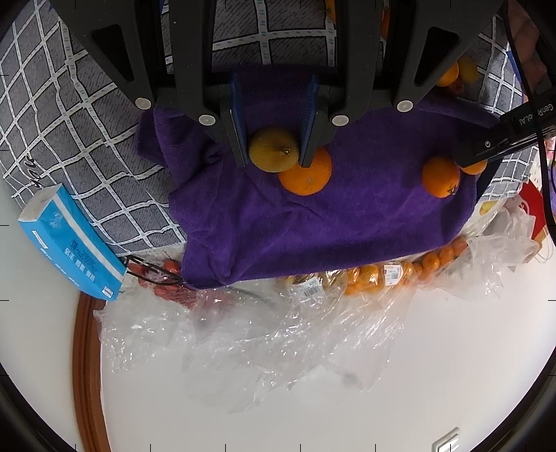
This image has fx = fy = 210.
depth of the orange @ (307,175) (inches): 5.6
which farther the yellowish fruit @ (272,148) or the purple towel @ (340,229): purple towel
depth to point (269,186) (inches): 7.0
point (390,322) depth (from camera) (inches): 12.0
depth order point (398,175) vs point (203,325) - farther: point (203,325)
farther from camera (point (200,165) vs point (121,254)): point (121,254)
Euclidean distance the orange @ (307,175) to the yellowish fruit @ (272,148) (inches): 2.0
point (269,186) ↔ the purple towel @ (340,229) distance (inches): 4.1
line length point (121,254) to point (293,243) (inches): 9.0
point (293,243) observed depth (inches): 9.6
